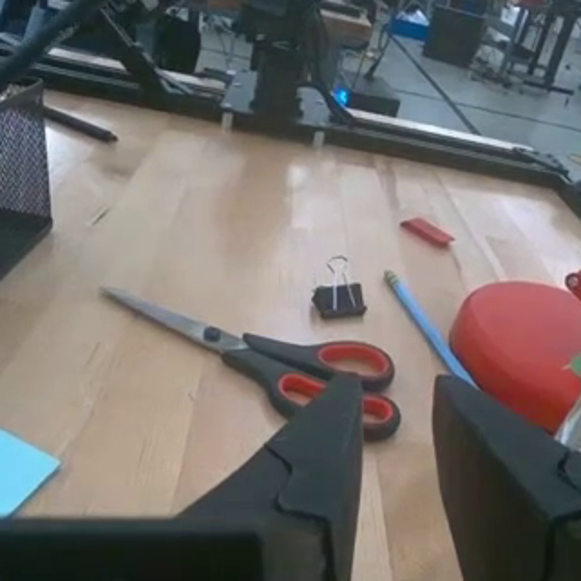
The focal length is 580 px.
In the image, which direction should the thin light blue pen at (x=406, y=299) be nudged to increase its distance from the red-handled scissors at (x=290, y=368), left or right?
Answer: right
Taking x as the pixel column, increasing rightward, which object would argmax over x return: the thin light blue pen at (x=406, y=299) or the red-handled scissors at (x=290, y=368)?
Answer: the thin light blue pen
